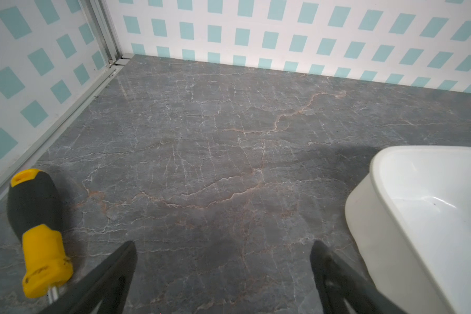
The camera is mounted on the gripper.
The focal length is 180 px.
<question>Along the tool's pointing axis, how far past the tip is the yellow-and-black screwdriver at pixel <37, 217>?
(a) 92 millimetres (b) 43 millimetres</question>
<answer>(b)</answer>
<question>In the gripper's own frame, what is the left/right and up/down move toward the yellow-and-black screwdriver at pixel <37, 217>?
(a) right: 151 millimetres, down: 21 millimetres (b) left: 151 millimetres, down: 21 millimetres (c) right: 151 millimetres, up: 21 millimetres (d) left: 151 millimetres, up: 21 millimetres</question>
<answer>(b)</answer>
